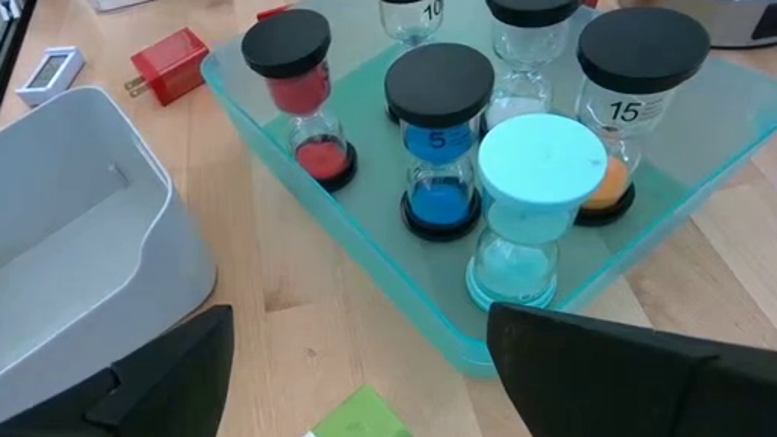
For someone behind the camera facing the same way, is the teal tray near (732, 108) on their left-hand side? no
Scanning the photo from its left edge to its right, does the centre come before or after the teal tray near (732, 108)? before
